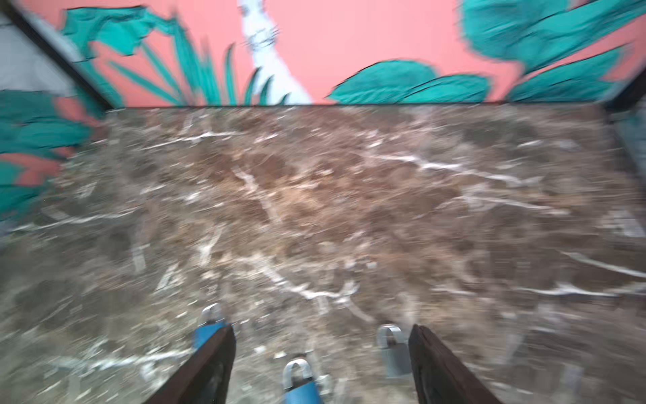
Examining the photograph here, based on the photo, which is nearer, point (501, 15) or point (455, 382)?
point (455, 382)

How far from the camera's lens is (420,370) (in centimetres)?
8.3

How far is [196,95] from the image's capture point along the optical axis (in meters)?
0.593

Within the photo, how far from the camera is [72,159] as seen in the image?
55.8cm

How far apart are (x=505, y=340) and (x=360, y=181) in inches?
10.69

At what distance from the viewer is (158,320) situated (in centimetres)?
33.4

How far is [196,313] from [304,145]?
0.327 meters

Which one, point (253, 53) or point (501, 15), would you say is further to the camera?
point (253, 53)

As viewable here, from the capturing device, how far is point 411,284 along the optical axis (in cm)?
30.5

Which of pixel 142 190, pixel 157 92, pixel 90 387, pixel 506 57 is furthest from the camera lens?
pixel 157 92

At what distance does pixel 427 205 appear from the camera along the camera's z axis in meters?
0.356

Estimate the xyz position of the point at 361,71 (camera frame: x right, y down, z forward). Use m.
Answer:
(0.085, -0.268, 0.470)

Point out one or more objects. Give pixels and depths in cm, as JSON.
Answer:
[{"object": "grey padlock", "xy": [392, 349], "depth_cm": 26.4}, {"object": "blue padlock", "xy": [300, 384], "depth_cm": 27.0}]

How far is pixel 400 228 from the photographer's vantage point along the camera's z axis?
344mm

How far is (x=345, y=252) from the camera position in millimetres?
340

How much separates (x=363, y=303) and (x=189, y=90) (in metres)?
0.631

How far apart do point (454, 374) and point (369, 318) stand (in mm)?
246

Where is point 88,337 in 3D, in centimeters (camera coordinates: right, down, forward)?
(-34.7, 17.9, 33.8)
